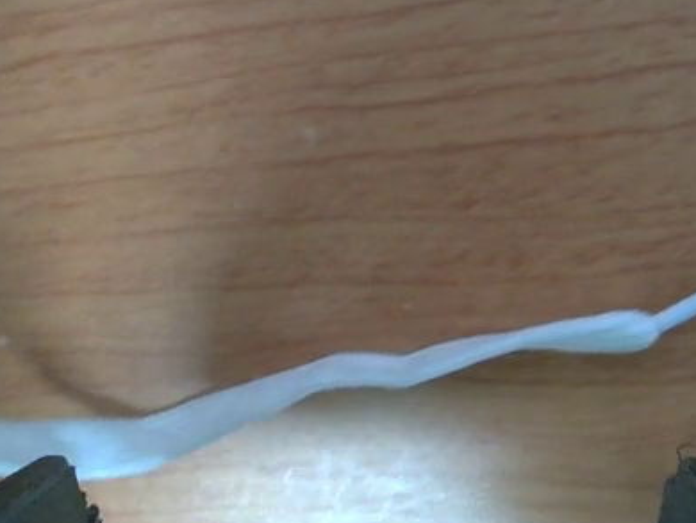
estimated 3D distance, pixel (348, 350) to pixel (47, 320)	2.1 in
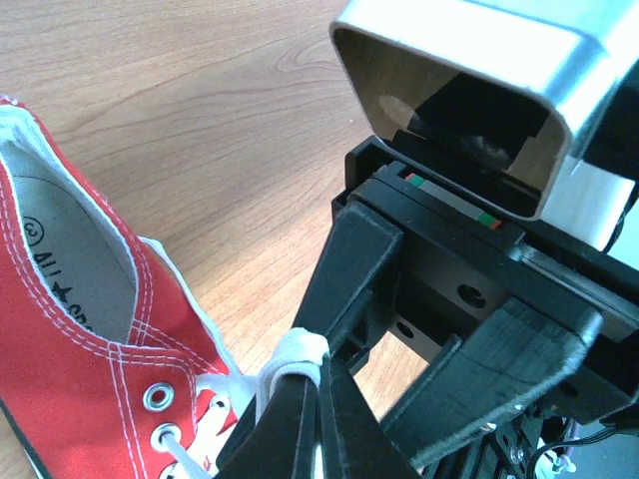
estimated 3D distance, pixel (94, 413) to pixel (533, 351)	5.1 in
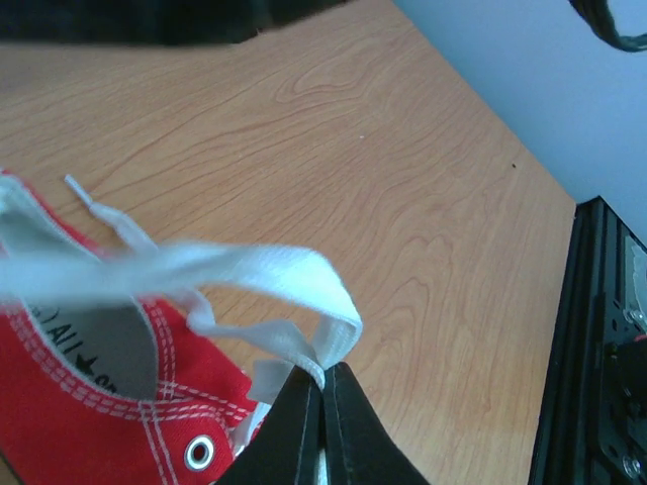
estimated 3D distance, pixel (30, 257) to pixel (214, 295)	3.8 in
